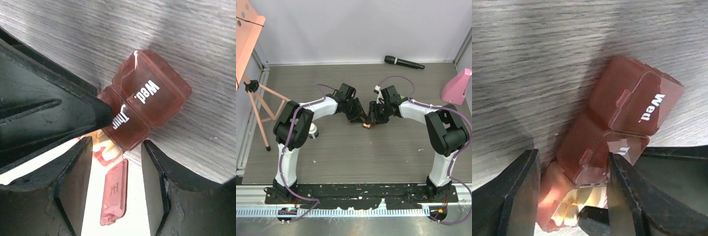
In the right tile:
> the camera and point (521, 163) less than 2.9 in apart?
no
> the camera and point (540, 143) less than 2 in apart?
no
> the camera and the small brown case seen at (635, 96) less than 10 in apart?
yes
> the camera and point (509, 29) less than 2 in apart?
no
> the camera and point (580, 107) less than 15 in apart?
yes
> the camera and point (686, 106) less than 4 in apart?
no
